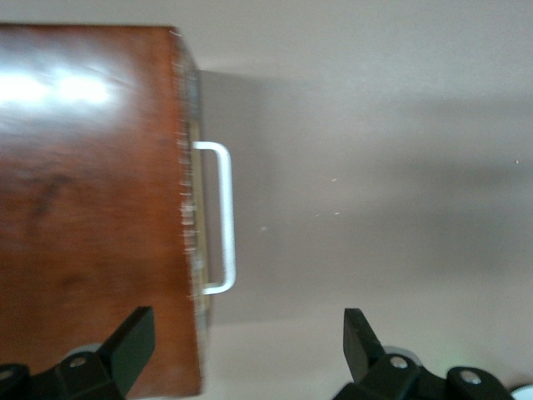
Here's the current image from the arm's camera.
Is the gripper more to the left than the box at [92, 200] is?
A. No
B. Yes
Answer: A. No
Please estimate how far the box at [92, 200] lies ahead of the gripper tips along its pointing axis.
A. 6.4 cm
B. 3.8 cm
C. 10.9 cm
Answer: C. 10.9 cm
